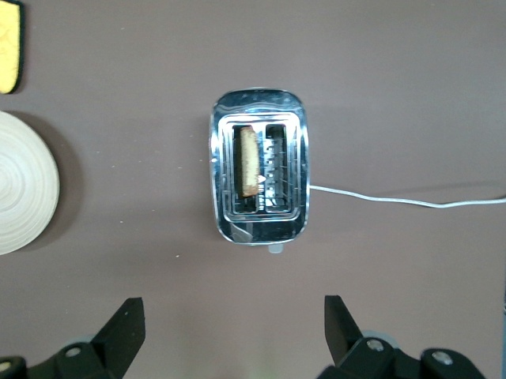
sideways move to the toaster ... right 2cm
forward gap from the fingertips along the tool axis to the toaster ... 33cm
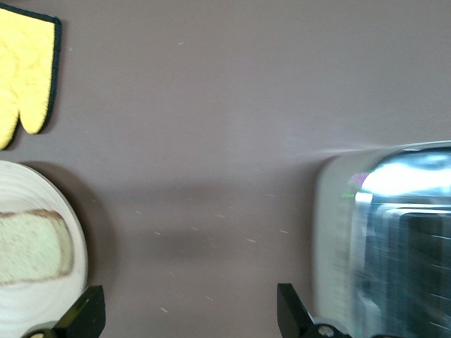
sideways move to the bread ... left 27cm
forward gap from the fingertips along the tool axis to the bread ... 29cm
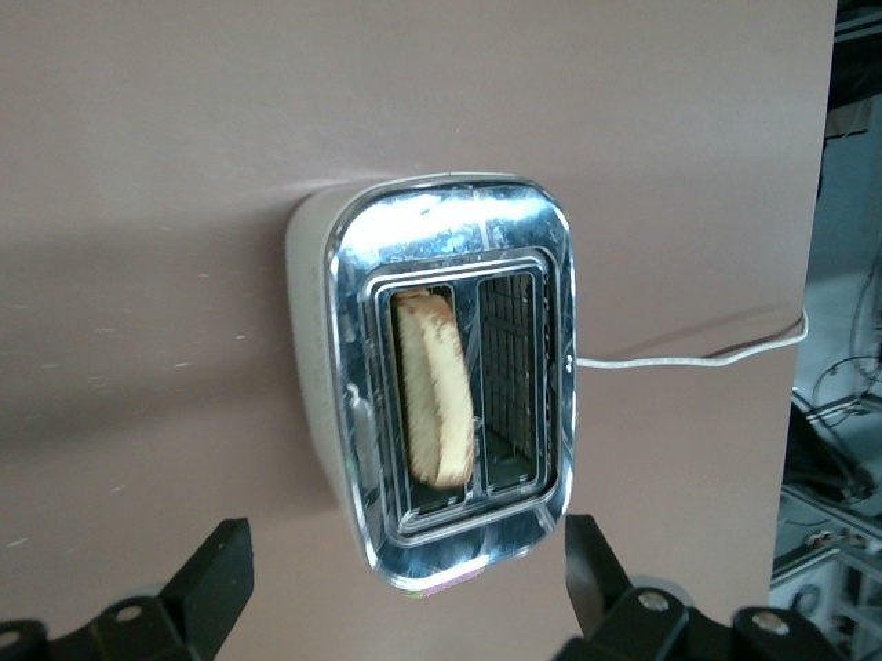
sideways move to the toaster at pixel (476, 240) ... right 3cm
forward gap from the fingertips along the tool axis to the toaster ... 14cm
